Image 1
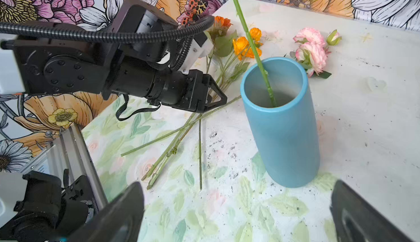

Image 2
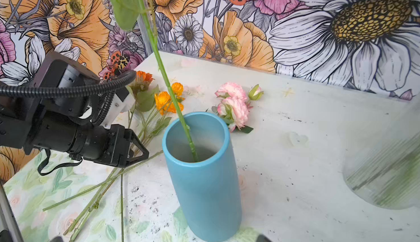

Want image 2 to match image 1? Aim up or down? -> Down
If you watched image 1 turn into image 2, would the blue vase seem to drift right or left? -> Left
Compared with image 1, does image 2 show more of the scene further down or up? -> Up
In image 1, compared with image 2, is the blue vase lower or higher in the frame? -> Higher
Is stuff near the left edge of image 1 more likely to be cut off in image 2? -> Yes
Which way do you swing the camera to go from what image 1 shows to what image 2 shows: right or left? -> Right
